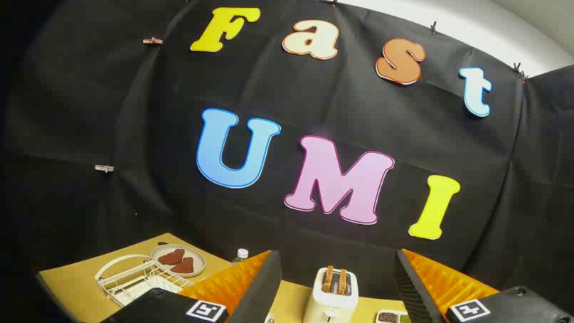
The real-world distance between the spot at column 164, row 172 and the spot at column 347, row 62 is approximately 0.937 m.
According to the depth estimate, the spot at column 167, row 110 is 0.941 m from the camera.
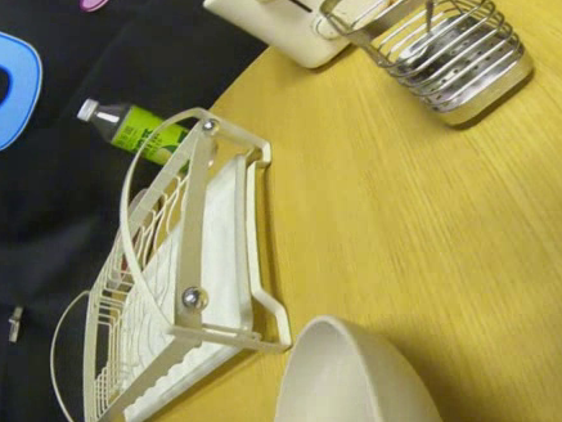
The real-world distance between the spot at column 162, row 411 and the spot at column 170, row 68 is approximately 0.632 m.
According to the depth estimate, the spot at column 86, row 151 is 0.841 m from the camera.
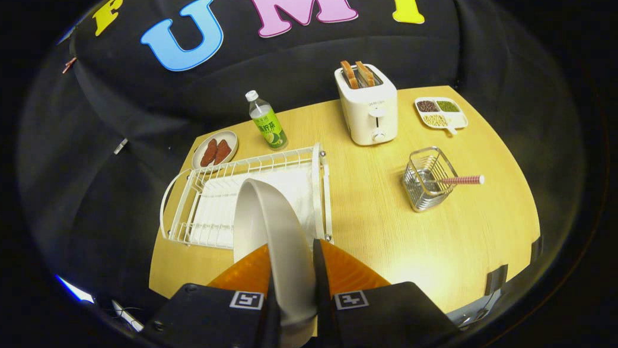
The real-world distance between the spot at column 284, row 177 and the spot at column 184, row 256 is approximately 0.399 m.
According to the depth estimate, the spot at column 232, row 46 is 0.485 m from the camera.
